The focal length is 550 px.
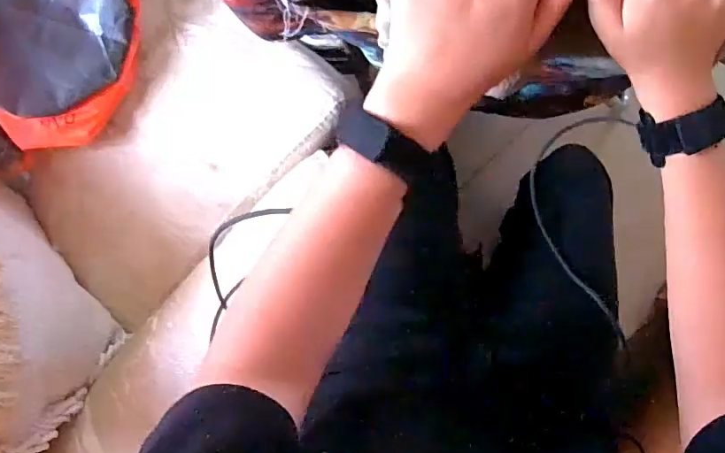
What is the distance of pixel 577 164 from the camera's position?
0.658m

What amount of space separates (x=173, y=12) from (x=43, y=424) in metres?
0.654

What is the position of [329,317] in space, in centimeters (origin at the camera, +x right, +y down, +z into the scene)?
(-1.9, 5.4, 31.9)

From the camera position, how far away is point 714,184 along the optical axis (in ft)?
0.893

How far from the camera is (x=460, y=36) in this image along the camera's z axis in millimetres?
262

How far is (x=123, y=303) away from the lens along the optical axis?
0.814 m

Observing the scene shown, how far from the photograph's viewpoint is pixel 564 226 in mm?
574

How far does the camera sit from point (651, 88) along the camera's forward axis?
286mm

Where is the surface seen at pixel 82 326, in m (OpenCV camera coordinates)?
(-0.450, 0.164, 0.787)

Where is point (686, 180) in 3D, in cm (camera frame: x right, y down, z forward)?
(19.5, -2.7, 28.6)

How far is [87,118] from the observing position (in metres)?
0.757

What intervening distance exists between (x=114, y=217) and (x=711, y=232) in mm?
814

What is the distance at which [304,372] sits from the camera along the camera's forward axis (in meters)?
0.323

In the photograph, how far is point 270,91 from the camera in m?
0.772
